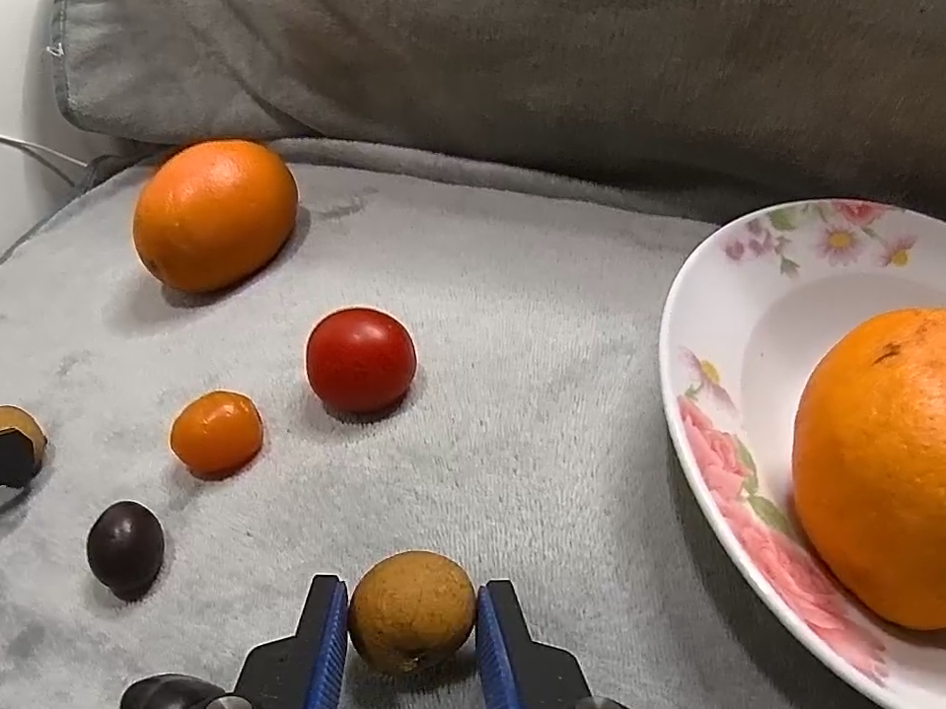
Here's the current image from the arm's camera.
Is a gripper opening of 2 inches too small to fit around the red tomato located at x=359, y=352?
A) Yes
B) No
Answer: B) No
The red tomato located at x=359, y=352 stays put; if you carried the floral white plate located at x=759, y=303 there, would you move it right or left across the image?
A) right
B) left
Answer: B) left
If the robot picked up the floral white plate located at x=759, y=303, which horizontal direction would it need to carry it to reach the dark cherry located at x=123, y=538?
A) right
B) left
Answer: B) left
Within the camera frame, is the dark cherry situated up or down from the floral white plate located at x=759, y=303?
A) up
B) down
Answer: B) down
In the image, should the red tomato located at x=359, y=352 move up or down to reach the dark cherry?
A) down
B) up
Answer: A) down
